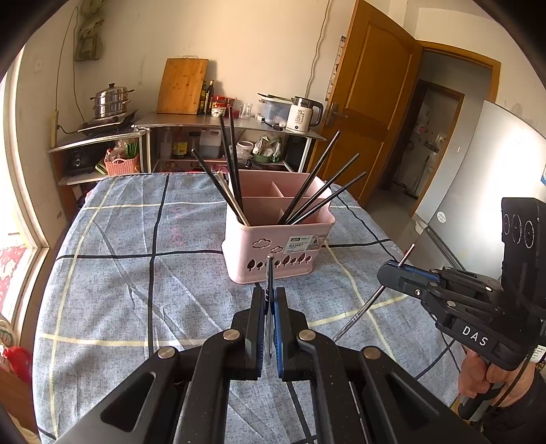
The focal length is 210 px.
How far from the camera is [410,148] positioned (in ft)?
8.817

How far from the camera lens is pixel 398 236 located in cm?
199.4

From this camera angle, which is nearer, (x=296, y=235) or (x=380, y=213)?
(x=296, y=235)

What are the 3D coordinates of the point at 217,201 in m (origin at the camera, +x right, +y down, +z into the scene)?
(-0.121, -0.086, 0.462)

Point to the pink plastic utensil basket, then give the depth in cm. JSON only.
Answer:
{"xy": [273, 239], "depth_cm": 27.7}

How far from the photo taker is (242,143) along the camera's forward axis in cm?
153.0

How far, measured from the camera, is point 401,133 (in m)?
2.420

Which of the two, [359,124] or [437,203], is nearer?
[359,124]

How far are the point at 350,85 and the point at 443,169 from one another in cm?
185.2

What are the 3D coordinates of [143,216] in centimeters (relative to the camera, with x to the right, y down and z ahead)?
(-26.3, -4.6, 37.4)

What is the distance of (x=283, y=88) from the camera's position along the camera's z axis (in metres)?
1.334

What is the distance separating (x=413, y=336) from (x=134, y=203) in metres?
0.628

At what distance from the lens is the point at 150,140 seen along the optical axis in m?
0.969

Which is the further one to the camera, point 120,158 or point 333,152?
point 333,152

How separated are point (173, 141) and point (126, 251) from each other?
4.192 feet

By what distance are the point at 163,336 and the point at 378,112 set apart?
185.4 centimetres

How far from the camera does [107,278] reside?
0.814 feet

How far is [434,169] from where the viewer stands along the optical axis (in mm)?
2030

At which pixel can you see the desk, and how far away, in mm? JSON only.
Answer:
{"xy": [137, 273], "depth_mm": 273}
